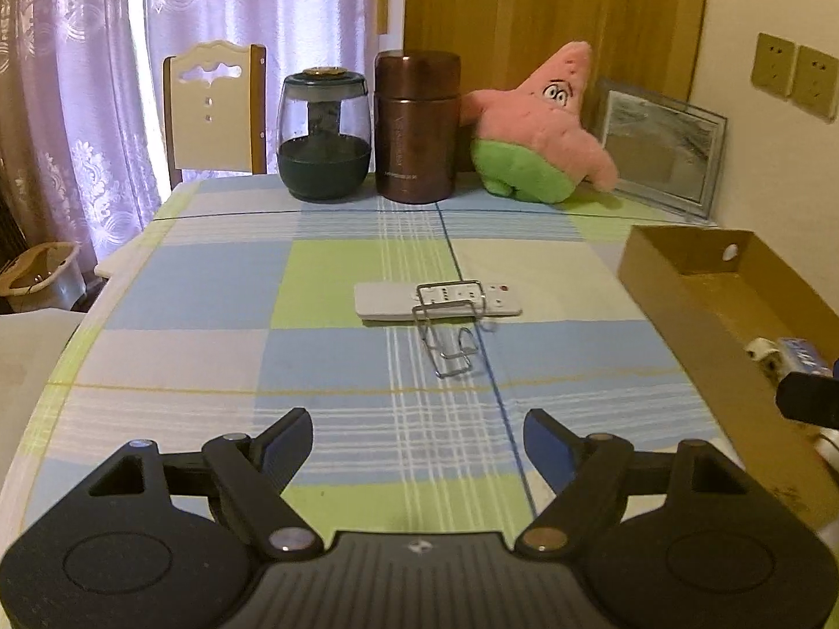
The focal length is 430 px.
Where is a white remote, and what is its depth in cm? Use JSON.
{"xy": [378, 301], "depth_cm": 36.2}
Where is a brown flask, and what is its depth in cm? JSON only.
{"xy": [416, 90], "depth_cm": 46.7}
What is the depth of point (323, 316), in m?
0.367
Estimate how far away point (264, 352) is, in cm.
32.9
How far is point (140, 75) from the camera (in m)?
1.064
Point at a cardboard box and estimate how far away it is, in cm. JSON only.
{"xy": [712, 291], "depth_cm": 42.0}
